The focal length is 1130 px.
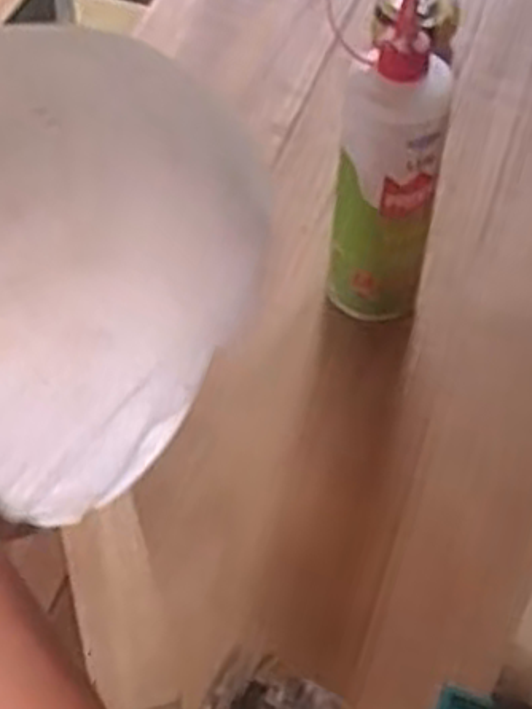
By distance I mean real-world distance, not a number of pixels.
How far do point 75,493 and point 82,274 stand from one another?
8.4cm

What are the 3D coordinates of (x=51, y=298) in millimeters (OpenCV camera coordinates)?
(-58, -15, 310)

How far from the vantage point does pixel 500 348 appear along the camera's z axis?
0.786 metres

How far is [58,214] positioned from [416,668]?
0.420 meters

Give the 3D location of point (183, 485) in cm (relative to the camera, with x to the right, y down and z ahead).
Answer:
(-5.0, 8.1, 69.7)

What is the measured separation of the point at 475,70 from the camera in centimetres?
100.9

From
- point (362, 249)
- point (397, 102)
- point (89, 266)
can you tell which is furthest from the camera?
point (362, 249)

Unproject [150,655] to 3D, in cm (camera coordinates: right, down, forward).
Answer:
(-5.6, 14.7, 54.9)

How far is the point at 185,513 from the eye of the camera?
0.685 m

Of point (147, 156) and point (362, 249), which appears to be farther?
point (362, 249)

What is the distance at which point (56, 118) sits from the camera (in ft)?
1.025

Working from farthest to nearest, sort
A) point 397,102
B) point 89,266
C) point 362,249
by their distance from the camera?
point 362,249, point 397,102, point 89,266

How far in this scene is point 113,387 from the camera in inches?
13.02

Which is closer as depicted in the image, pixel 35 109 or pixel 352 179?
pixel 35 109

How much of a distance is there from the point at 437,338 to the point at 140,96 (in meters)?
0.514

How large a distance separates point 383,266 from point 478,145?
23.1 centimetres

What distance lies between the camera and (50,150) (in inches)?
12.18

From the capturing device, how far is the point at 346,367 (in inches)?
29.81

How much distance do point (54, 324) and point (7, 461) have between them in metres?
0.052

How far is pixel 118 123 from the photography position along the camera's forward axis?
313 mm

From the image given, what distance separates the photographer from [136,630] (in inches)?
21.81

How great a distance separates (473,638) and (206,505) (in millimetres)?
178

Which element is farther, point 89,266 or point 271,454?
point 271,454
